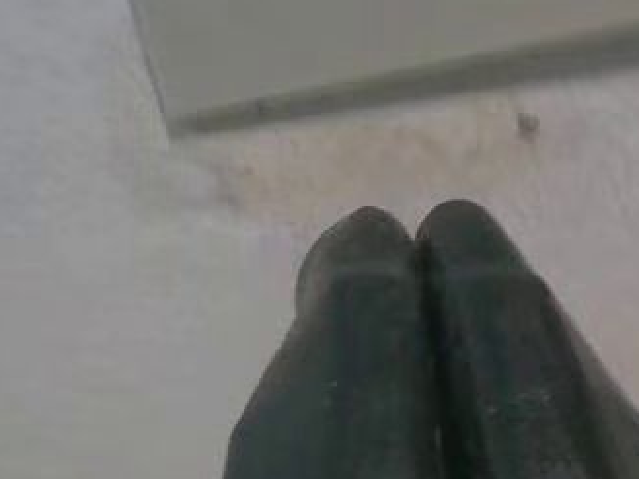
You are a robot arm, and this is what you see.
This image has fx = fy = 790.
(1) Camera-to-spot at pixel column 150, row 108 range?
Solution: 186 mm
(2) Distance from camera: which is greater, the spot at pixel column 513, row 330 or the spot at pixel column 94, row 199?
Solution: The spot at pixel column 94, row 199
(3) How far back from the lens is the spot at pixel column 452, row 125?
Solution: 172 mm
(4) Which would the camera see as farther away: the spot at pixel column 158, row 289 or the spot at pixel column 361, row 242?
Solution: The spot at pixel column 158, row 289
(5) Tell me the distance between the camera and the spot at pixel column 2, row 154.
Solution: 201 mm
